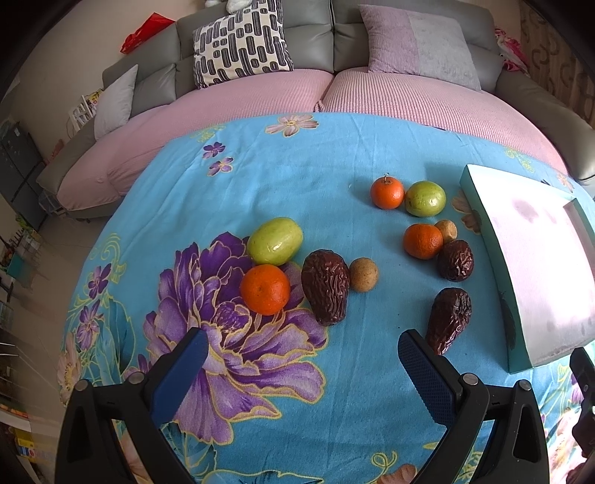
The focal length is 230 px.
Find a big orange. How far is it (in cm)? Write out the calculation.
Pixel: (265, 288)
Opposite edges: (251, 268), (280, 309)
Apparent size = √((280 − 251)² + (309 − 268)²) = 50 px
Physical size ≈ 3.7 cm
Distance = focal length × physical size / apparent size = 230 × 3.7 / 50 = 17.0 cm
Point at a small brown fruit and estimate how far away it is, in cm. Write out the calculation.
Pixel: (362, 269)
Opposite edges: (364, 257), (364, 292)
Apparent size = 292 − 257 = 35 px
Physical size ≈ 2.6 cm
Distance = focal length × physical size / apparent size = 230 × 2.6 / 35 = 17.1 cm
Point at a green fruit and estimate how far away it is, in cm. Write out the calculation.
Pixel: (275, 241)
Opposite edges: (255, 262), (295, 222)
Apparent size = √((295 − 255)² + (262 − 222)²) = 57 px
Physical size ≈ 4.7 cm
Distance = focal length × physical size / apparent size = 230 × 4.7 / 57 = 19.0 cm
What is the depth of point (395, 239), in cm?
19.6
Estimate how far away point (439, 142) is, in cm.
26.8
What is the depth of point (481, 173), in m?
0.19
